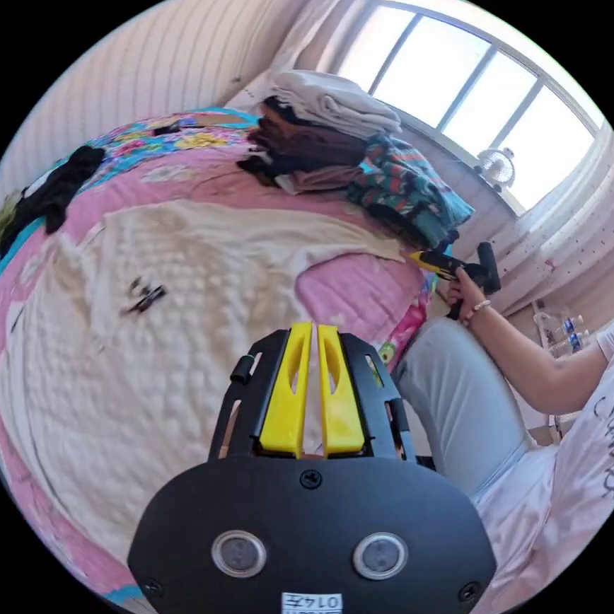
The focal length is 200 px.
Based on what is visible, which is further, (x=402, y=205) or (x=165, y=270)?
(x=402, y=205)

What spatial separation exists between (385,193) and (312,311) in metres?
0.39

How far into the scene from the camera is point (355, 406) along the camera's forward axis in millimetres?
69

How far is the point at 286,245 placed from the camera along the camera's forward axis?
322mm

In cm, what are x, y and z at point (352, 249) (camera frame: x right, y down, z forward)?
(9.0, -11.6, 38.2)

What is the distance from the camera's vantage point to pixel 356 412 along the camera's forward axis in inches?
2.63

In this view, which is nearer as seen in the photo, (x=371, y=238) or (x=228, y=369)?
(x=228, y=369)

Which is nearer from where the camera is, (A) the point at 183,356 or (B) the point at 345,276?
(A) the point at 183,356

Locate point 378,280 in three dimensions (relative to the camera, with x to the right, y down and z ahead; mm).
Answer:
(137, -53, 370)

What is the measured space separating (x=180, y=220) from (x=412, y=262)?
50.7cm

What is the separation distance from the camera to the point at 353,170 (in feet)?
1.54

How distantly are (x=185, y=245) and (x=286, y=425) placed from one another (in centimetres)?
31.4

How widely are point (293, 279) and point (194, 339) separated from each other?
147 mm

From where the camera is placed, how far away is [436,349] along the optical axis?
32.7cm

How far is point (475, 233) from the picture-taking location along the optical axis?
979 mm

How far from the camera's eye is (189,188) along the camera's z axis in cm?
36.5

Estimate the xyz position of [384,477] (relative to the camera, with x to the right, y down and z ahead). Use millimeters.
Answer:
(21, 48, 40)

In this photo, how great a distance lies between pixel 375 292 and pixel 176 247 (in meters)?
0.35

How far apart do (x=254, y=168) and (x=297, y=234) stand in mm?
284

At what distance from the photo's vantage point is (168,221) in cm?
28.9

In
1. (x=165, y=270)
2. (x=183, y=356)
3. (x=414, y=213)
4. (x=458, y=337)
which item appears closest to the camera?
(x=183, y=356)

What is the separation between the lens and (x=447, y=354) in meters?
0.31

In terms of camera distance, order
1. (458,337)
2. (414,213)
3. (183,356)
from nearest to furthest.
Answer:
(183,356), (458,337), (414,213)
